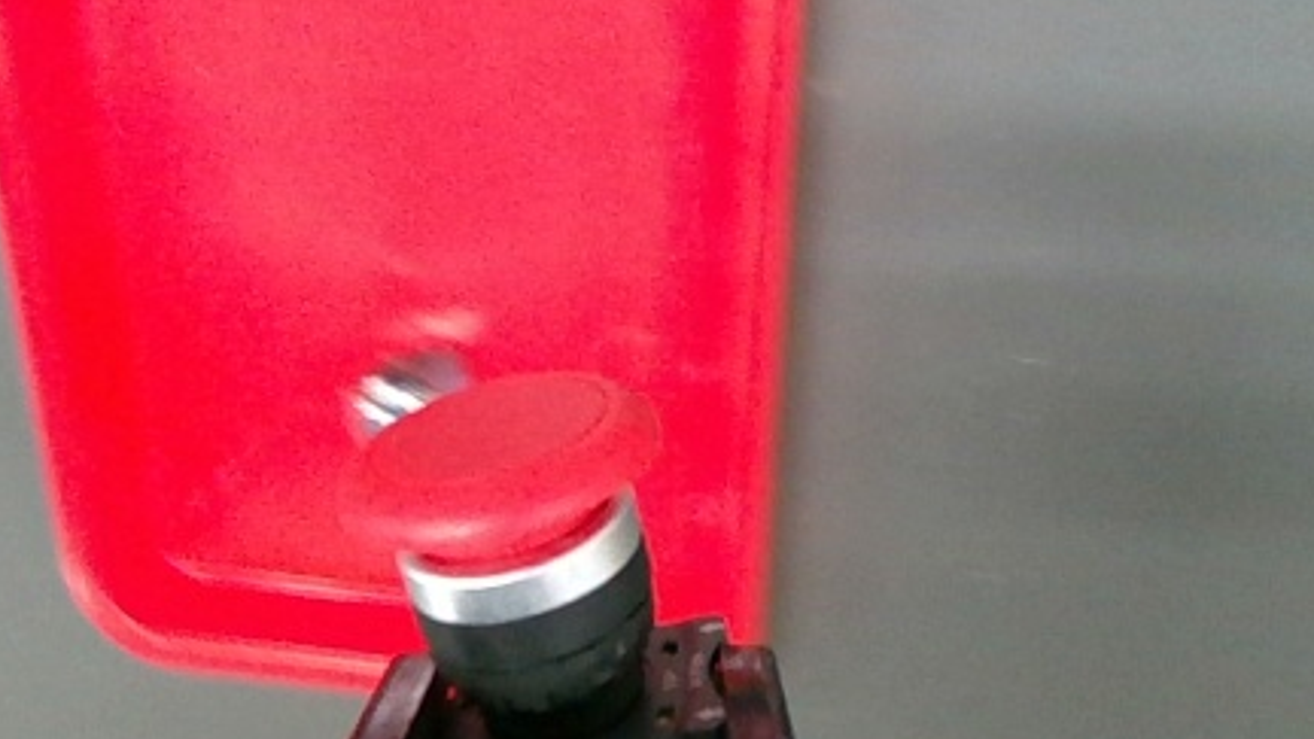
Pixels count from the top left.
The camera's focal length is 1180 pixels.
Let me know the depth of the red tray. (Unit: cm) 38.7
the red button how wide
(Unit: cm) 3.7
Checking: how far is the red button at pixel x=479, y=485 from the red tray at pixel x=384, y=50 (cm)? 28.5
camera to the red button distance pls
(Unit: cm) 13.2
